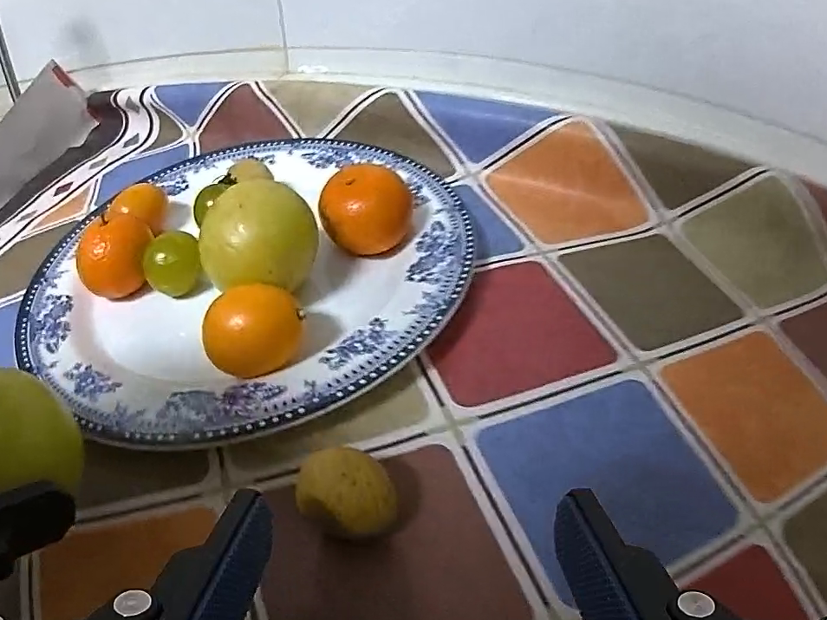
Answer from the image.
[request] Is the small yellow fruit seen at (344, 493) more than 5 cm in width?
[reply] No.
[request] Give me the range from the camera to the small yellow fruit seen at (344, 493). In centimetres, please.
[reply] 13.6 cm.
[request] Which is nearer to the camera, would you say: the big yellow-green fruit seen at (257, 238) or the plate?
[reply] The big yellow-green fruit.
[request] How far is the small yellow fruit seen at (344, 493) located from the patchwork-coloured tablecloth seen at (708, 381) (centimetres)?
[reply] 14.3 cm.
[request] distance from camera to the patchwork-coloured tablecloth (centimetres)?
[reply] 18.4 cm.
